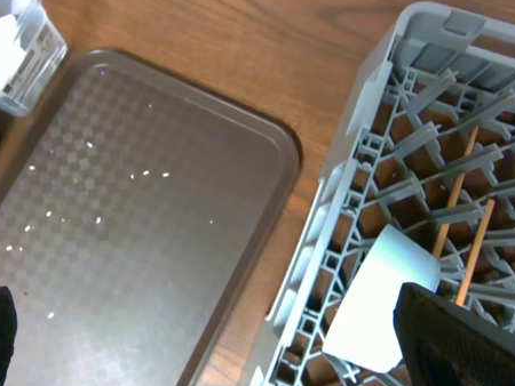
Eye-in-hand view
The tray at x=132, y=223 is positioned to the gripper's left.
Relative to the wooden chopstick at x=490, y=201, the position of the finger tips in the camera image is lower.
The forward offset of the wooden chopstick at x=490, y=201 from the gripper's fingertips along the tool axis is 25 centimeters.
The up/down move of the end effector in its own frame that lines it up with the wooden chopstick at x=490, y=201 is 10 centimeters down.
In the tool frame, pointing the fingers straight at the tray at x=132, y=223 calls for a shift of 8 centimeters to the left and 14 centimeters down.
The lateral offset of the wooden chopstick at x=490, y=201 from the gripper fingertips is 27 centimeters to the right.
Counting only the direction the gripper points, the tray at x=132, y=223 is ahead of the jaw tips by 28 centimeters.
